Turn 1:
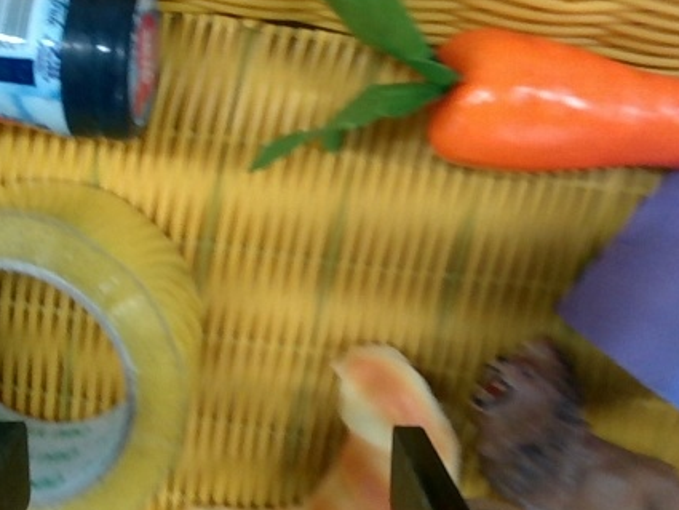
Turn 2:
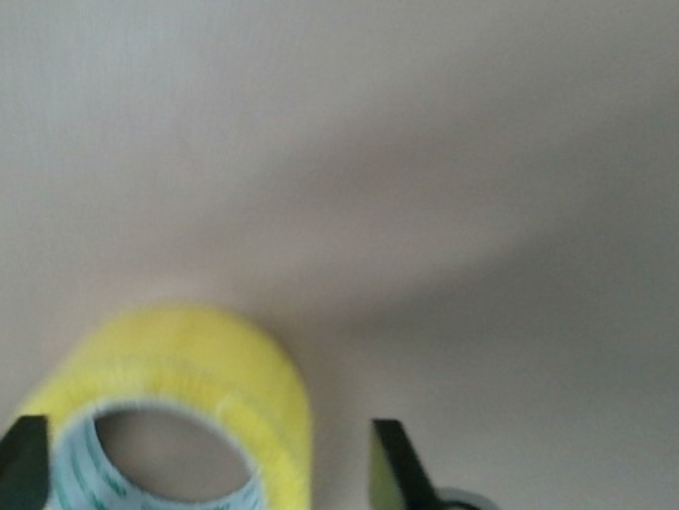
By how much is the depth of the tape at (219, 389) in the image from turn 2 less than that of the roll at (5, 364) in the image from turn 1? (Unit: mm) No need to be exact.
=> 41 mm
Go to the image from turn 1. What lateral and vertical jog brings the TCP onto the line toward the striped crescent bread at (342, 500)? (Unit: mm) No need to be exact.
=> right: 41 mm, down: 44 mm
